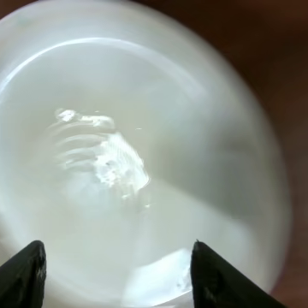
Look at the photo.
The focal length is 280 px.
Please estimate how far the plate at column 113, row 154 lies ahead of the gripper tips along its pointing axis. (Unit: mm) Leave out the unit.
72

